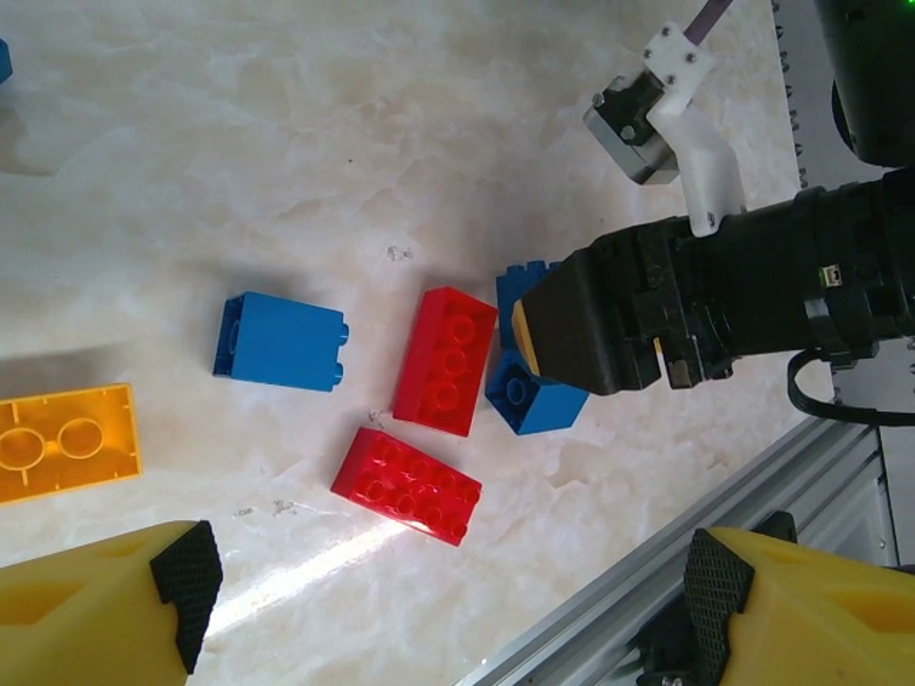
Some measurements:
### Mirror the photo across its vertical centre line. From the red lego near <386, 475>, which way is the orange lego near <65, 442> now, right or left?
Right

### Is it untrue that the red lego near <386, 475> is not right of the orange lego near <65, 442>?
Yes

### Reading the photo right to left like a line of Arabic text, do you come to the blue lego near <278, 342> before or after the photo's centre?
After

